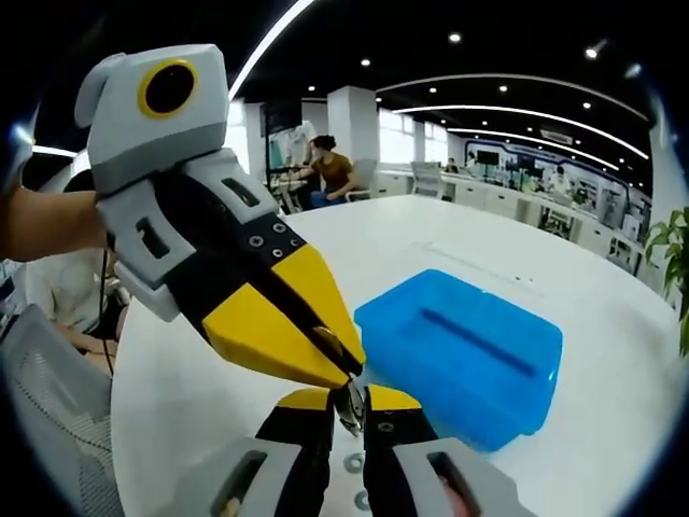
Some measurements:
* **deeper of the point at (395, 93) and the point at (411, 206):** The point at (395, 93).
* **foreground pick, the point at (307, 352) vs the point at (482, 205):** The point at (307, 352).
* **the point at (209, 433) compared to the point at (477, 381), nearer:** The point at (209, 433).
